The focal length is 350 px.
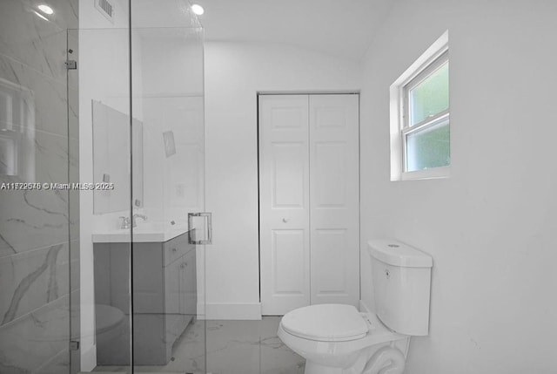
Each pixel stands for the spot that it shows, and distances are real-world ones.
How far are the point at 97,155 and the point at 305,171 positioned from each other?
2401mm

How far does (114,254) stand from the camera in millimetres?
1017

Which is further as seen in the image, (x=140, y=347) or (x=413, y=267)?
(x=413, y=267)

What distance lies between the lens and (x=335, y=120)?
127 inches

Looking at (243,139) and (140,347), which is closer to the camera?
(140,347)

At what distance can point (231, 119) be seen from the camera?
314cm

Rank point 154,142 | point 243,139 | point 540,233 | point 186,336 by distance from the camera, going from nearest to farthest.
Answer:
point 540,233 < point 154,142 < point 186,336 < point 243,139

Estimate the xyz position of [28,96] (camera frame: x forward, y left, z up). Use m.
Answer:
(0.78, 0.56, 0.20)

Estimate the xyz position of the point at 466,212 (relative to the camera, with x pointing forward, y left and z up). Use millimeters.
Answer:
(1393, -750, -100)

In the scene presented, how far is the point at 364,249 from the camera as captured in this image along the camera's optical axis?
3.10m

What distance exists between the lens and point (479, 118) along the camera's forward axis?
1.31m

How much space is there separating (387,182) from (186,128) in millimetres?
1488

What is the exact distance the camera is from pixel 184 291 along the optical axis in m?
1.48

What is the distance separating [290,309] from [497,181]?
2399 mm

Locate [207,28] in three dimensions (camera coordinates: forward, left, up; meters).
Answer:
(2.84, 0.57, 1.28)

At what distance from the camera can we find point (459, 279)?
4.72ft

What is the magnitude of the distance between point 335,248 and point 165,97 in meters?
2.33

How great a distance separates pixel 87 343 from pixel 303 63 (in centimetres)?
279

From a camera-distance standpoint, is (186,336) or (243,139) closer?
(186,336)

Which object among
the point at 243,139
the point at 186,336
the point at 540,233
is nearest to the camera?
the point at 540,233

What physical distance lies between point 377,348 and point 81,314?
1.49 metres

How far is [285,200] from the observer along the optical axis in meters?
3.23

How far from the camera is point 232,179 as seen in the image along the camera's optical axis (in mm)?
3154
